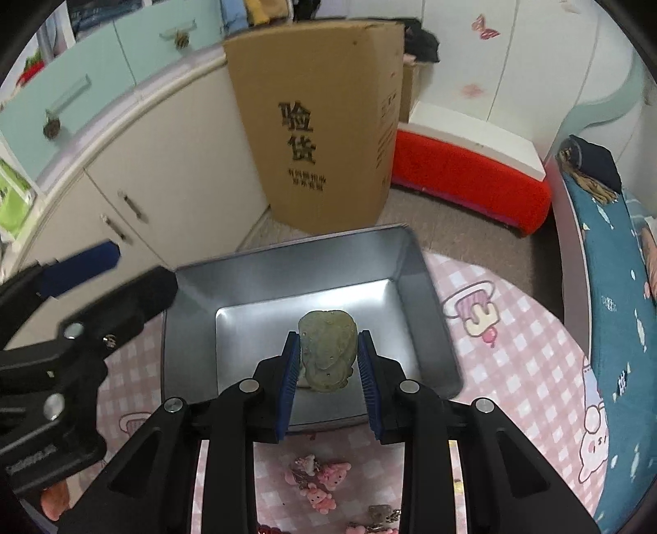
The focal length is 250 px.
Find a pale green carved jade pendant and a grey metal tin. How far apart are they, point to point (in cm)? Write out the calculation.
Pale green carved jade pendant: at (328, 353), depth ≈ 12.3 cm
Grey metal tin: at (283, 267), depth ≈ 15.3 cm
Offset across the image ≈ 5.1 cm
Depth offset = 15.3 - 12.3 = 3.0 cm
Distance = √(offset across the image² + depth offset²) = √(5.1² + 3.0²) = 5.9 cm
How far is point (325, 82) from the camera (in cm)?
49.5
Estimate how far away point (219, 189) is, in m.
0.783
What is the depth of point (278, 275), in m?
0.161
